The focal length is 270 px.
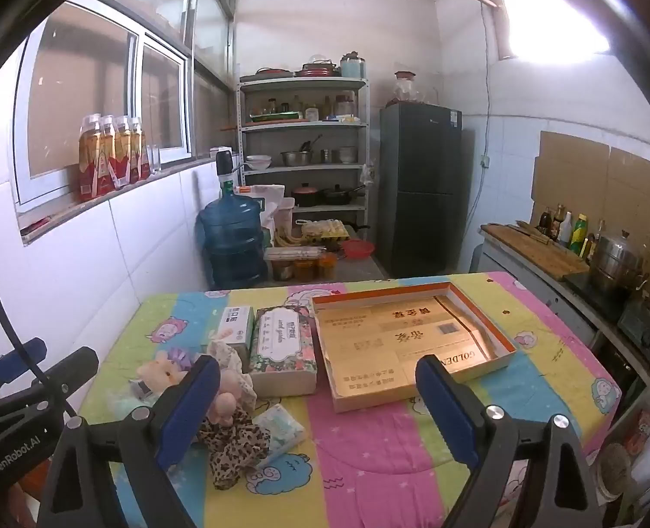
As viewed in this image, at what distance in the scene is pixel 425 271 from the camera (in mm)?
2297

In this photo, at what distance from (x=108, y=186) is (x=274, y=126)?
162.7cm

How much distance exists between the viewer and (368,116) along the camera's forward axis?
5.941 ft

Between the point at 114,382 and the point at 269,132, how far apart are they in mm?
2239

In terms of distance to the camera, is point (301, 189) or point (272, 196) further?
point (301, 189)

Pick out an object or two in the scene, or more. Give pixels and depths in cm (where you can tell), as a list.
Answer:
- pale wrapped pack (279, 432): 24.6 cm
- leopard cloth (234, 445): 20.0 cm
- dark fridge (422, 188): 195.6 cm
- pot (616, 261)
- floral tissue pack (281, 350): 32.3 cm
- shallow gold box (409, 348): 38.7 cm

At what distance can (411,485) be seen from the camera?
199 mm

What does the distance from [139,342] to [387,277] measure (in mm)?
2115

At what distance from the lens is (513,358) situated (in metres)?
0.35

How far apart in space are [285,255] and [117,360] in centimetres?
86.5

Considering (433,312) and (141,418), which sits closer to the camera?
(141,418)

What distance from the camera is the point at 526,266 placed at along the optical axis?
922 millimetres

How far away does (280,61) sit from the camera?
1841 mm

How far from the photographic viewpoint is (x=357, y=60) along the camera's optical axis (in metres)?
1.62

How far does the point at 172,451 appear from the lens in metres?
0.06

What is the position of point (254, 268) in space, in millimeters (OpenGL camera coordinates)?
(-317, -19, -1163)

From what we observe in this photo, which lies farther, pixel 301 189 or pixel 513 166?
pixel 301 189

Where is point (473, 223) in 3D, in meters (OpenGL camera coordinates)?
(1.304, 0.374, -2.066)
